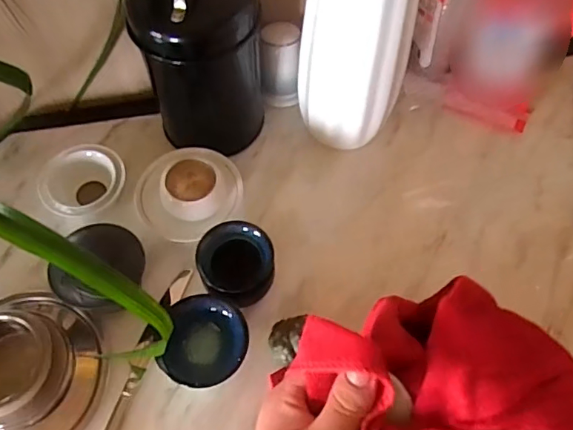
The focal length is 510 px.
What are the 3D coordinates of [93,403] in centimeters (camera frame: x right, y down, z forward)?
(-15.2, 14.8, 40.2)

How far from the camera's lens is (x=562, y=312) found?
1.417ft

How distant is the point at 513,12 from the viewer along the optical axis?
1.445 ft

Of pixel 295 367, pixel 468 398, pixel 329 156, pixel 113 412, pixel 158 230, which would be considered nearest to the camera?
pixel 468 398

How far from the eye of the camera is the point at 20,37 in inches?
17.95

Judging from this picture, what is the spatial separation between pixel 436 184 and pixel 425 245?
2.47 inches

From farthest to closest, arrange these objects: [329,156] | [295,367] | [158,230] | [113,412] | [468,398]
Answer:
[329,156] > [158,230] > [113,412] > [295,367] > [468,398]

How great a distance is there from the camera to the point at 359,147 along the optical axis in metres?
0.493

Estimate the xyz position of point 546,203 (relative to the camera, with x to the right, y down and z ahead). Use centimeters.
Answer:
(24.6, -1.1, 48.6)

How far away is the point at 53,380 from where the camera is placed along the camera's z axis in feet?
1.325

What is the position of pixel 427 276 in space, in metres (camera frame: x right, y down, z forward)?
(0.123, 0.054, 0.447)

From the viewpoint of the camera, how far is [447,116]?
1.728ft

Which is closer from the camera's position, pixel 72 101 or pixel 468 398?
pixel 468 398

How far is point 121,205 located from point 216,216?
0.288ft

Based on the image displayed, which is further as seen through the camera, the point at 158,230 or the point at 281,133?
the point at 281,133

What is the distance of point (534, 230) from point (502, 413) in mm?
276

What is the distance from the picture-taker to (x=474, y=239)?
0.460 meters

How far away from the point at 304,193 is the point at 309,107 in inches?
3.10

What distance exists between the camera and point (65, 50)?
1.550 ft

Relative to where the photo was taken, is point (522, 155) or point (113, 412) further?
point (522, 155)

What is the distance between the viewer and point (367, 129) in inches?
18.65

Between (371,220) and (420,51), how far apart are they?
0.175 metres

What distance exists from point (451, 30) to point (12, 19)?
1.269 ft
